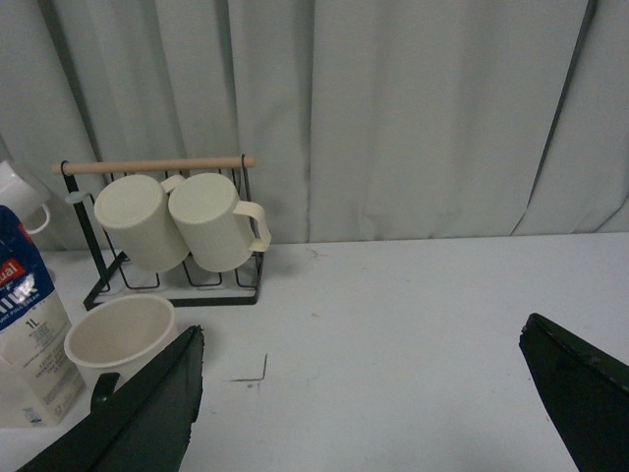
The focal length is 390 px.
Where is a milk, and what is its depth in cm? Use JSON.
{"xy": [29, 329], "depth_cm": 32.4}
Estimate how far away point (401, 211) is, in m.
0.584
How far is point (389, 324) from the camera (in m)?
0.467
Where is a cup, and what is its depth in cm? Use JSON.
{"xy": [121, 339], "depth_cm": 40.1}
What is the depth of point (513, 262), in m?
0.574
